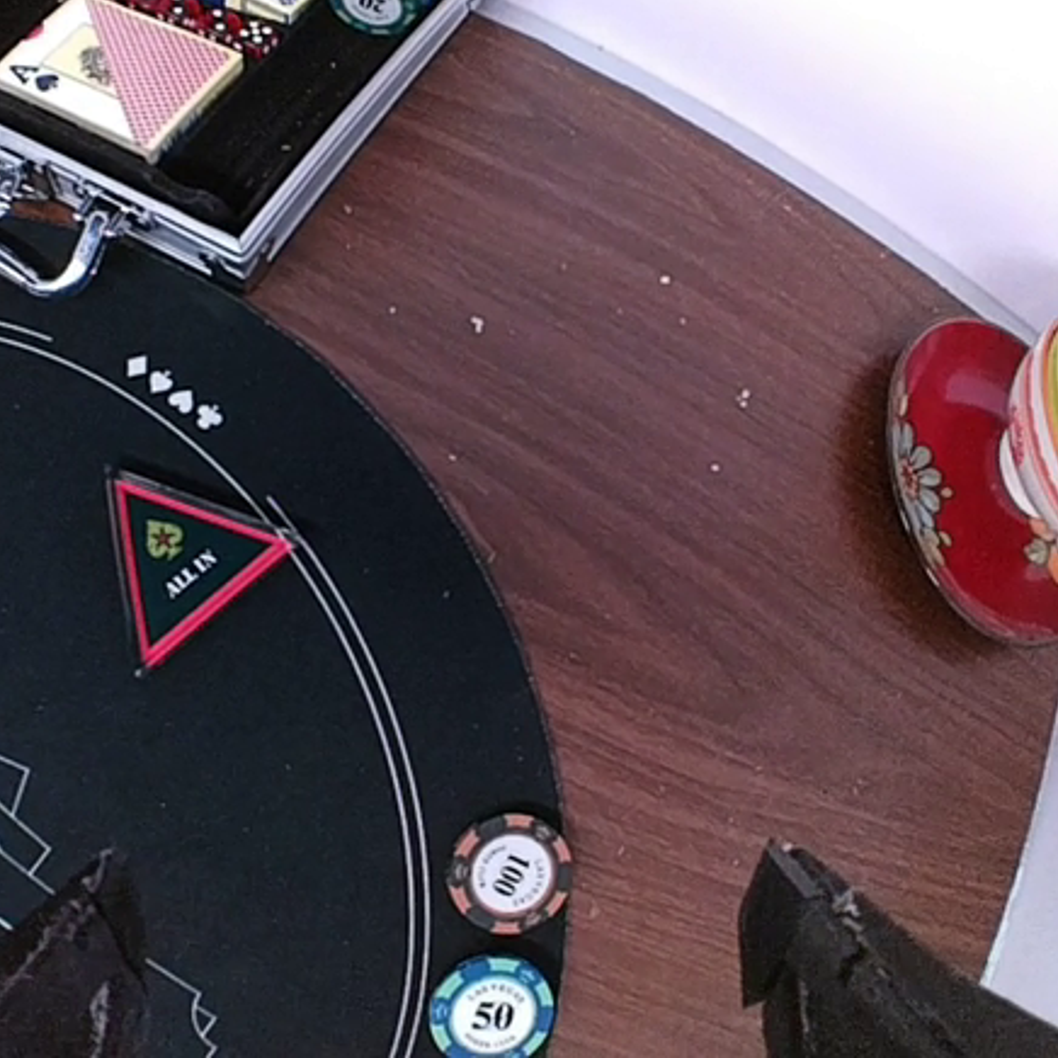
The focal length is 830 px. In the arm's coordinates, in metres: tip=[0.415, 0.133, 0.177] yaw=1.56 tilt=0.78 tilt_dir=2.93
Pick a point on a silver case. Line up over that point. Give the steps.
Silver case: pixel (30, 171)
Where the gripper would land: (355, 819)
Offset right in the image ≈ -0.129 m
Offset up in the image ≈ 0.217 m
Image right, in the arm's axes = (cos(yaw), sin(yaw)) = (cos(1.56), sin(1.56)) = (0.011, 1.000)
Image up, in the arm's axes = (-sin(yaw), cos(yaw)) = (-1.000, 0.011)
Move = offset right × image right + offset up × image up = -0.129 × (0.011, 1.000) + 0.217 × (-1.000, 0.011) = (-0.218, -0.127) m
Goal = tip + move = (0.415, 0.133) + (-0.218, -0.127) = (0.197, 0.006) m
Length of the move = √((-0.218)² + (-0.127)²) = 0.252 m
Already lined up (within 0.02 m)? 0.252 ≥ 0.02, so no
